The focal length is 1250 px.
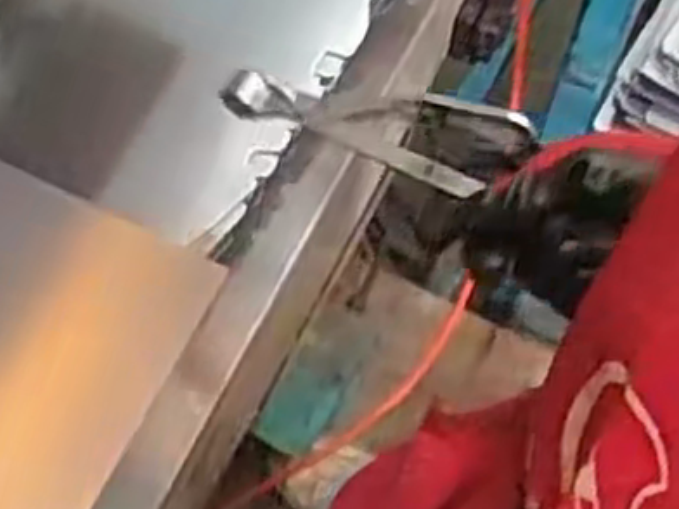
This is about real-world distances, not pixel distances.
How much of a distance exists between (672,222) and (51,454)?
35.2cm

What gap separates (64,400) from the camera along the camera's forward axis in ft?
1.982

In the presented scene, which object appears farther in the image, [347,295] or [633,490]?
[347,295]

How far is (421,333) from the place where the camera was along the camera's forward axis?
56.52 inches

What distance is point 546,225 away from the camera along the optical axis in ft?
1.780

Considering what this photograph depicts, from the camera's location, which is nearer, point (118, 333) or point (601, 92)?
point (118, 333)

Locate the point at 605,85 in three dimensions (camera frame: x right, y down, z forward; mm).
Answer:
(225, -144, 1067)

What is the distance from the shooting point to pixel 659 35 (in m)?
1.051

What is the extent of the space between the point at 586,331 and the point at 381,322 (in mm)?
1017

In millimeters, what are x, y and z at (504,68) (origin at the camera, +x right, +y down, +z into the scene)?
(148, -167, 1122)

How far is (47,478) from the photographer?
0.615 metres

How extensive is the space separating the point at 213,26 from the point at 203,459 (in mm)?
336

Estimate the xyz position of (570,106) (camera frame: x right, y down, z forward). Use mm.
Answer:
(197, -127, 1073)

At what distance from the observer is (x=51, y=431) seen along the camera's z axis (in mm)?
608

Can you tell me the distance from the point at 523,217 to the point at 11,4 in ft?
1.246

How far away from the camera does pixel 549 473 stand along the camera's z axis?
0.411m

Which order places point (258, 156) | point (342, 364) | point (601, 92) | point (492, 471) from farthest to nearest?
1. point (342, 364)
2. point (601, 92)
3. point (258, 156)
4. point (492, 471)

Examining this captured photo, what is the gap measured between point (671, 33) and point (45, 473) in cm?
67.3

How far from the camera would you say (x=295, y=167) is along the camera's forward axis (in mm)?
830

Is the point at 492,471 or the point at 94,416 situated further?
the point at 94,416

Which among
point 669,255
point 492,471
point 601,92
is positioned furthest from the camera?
point 601,92

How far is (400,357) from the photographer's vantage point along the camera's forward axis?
4.667 feet

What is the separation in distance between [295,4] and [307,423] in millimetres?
566
